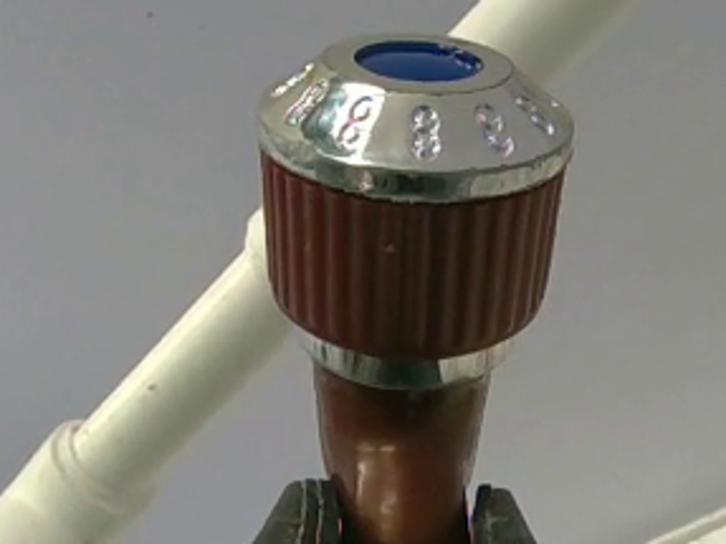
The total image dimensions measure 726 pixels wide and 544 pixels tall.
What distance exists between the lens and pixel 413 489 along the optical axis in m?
0.12

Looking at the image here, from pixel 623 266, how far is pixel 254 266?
1.322ft

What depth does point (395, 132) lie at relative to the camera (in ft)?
0.34

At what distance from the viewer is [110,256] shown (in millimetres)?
703

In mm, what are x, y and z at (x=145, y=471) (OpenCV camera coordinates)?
(-56, 52, 257)

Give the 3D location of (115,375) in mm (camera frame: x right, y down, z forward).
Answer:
(-190, 81, 779)

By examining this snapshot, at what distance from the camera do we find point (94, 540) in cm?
26.2

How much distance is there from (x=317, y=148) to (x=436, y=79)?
0.02 metres

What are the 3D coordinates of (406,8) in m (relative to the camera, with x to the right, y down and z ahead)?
(0.024, -0.136, 0.537)

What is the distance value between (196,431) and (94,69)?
1.350 ft

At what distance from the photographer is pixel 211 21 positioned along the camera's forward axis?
0.57 meters

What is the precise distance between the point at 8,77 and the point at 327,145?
22.87 inches

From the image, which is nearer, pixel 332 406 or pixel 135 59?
pixel 332 406

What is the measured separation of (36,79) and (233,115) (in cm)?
12.6

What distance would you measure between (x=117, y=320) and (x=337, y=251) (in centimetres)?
65.6

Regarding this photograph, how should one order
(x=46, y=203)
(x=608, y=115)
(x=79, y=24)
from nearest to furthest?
(x=608, y=115) < (x=79, y=24) < (x=46, y=203)

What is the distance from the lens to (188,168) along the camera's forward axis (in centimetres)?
63.7

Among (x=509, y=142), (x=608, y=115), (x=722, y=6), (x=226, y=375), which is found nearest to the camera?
(x=509, y=142)

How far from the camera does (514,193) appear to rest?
4.23 inches

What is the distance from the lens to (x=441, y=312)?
0.11 metres

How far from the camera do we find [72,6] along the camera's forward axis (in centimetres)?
59.3

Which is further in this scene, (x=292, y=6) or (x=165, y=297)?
(x=165, y=297)

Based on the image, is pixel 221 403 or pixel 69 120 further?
pixel 69 120
